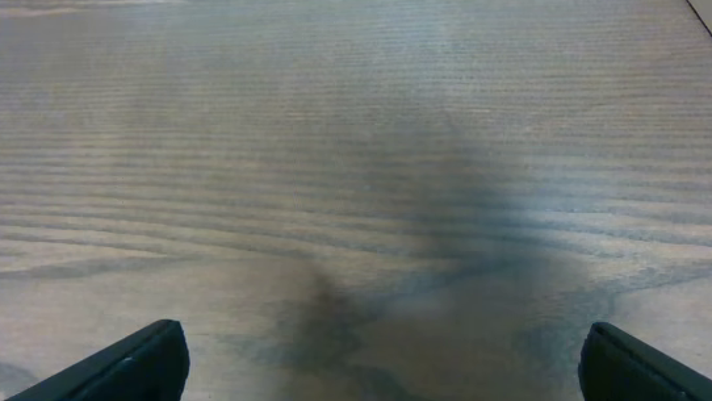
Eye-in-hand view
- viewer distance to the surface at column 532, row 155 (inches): 7.7
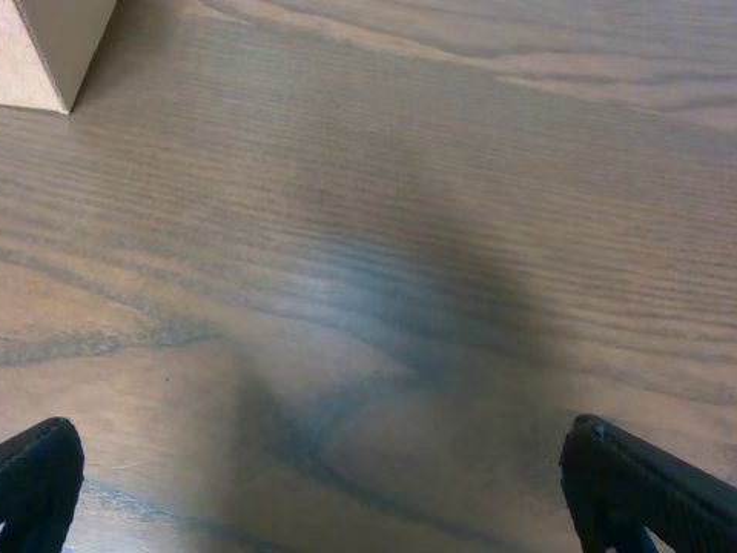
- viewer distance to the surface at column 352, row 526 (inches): 6.5
